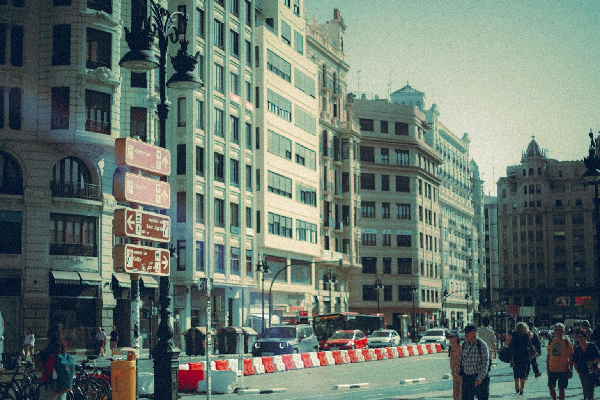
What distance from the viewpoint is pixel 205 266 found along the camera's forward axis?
178 ft

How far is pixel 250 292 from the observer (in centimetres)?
6241

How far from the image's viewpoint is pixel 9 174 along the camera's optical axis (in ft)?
142

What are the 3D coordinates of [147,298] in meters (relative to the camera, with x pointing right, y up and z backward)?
(-9.18, -5.92, -50.28)

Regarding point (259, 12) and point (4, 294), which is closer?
point (4, 294)

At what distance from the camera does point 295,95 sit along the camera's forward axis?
226 ft

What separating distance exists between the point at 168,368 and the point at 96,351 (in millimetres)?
30621

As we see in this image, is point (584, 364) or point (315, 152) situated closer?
point (584, 364)

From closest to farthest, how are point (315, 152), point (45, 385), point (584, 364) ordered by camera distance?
point (45, 385)
point (584, 364)
point (315, 152)

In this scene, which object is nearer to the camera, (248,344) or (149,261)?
(149,261)

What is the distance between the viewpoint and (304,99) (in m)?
70.9

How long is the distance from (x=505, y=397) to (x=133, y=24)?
1222 centimetres

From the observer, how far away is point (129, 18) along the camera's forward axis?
49.3 metres

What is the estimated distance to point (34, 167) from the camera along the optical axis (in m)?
43.6

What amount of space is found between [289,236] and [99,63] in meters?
25.1

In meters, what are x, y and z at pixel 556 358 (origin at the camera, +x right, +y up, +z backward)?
(4.87, -3.02, -15.82)

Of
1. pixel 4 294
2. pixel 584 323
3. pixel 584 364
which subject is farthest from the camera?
pixel 4 294

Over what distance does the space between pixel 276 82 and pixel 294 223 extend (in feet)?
37.1

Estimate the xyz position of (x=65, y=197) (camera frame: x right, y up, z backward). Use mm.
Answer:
(-12277, 130, -43988)

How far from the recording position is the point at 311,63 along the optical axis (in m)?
73.1

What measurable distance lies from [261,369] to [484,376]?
20618mm

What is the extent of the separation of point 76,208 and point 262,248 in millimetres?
20125

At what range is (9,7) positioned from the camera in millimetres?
43959
